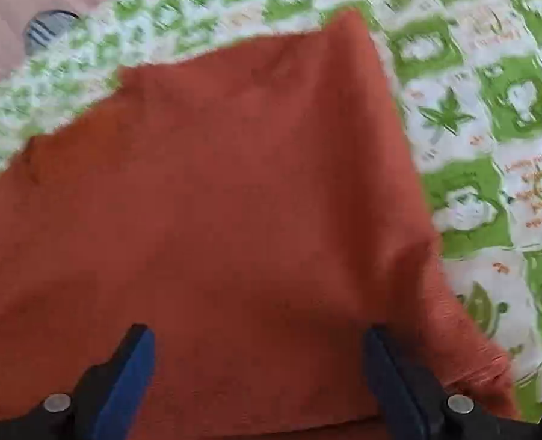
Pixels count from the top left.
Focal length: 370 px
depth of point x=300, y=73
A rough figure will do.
20 centimetres
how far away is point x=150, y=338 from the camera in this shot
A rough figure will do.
10 centimetres
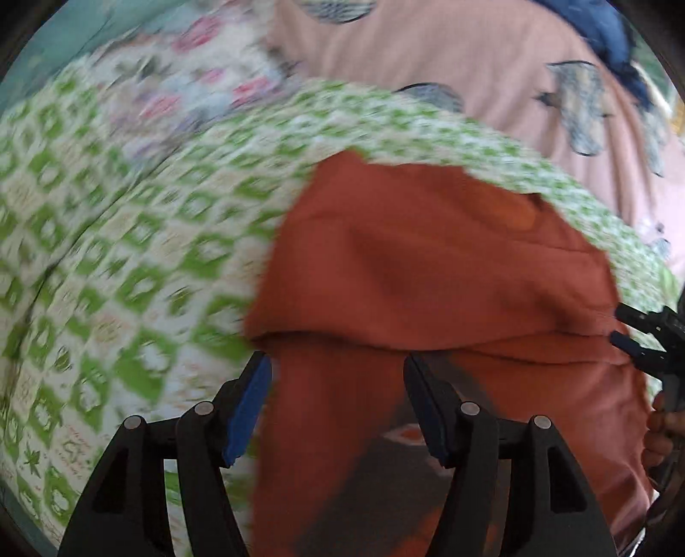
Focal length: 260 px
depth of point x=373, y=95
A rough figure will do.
39 centimetres
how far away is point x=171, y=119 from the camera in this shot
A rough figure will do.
27 centimetres
